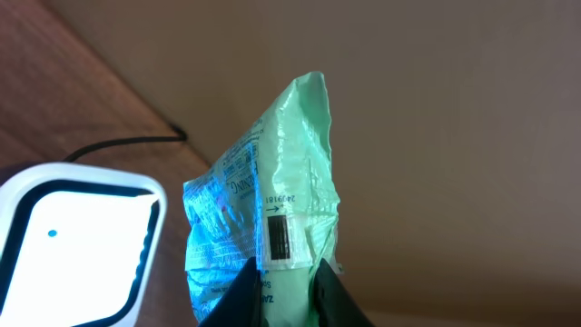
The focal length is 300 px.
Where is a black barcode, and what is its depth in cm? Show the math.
Position in the image: (280, 238)
Edges: (276, 215), (281, 258)
Size in the image = √((281 − 276)² + (258 − 215)²) = 43 px
Real size ≈ 1.1 cm
Distance = focal length × real size / size in the image = 300 × 1.1 / 43 = 7.7 cm
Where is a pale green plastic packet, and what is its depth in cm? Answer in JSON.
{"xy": [286, 173], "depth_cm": 8.2}
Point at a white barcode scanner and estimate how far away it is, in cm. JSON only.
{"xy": [77, 244], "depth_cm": 15.1}
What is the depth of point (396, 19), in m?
0.184
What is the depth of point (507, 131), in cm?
22.8
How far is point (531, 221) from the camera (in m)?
0.309
